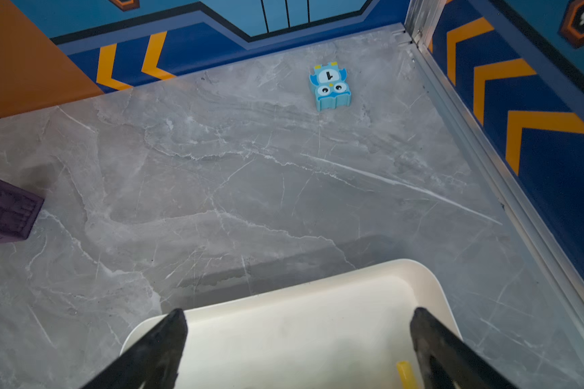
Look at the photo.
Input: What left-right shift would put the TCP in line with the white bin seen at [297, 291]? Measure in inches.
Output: Maybe 0.1 inches left.
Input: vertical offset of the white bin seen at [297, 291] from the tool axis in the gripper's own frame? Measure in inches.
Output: Move 3.2 inches down.
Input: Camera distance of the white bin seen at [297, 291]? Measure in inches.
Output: It's roughly 8.2 inches from the lens.
